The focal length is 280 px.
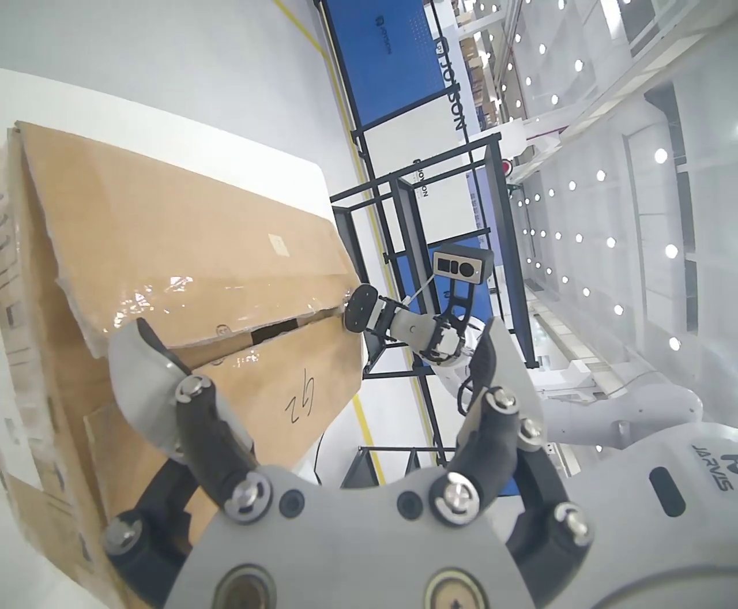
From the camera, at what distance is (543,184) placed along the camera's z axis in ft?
15.25

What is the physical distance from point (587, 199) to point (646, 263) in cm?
128.0

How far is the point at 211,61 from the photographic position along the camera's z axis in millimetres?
1286

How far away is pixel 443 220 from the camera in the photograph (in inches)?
116.21

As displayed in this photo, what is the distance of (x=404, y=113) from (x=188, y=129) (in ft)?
9.98

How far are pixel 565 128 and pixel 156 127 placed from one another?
521.9 centimetres

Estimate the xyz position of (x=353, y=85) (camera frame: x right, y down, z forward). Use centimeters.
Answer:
(0.9, -235.8, 281.6)

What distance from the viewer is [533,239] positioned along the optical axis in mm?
4971

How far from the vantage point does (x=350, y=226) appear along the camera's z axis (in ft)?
4.64

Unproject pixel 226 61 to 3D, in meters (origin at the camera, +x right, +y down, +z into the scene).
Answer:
(-0.675, -1.329, 1.391)

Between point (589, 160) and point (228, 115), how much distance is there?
4985mm

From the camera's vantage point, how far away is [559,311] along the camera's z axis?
15.866ft

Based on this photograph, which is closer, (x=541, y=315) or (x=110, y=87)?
(x=110, y=87)

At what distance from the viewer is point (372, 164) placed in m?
3.00

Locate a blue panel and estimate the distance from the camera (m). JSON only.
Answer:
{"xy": [391, 62], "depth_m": 2.636}

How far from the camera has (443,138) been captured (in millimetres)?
2715

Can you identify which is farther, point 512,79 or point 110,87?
point 512,79

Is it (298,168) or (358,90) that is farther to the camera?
(358,90)
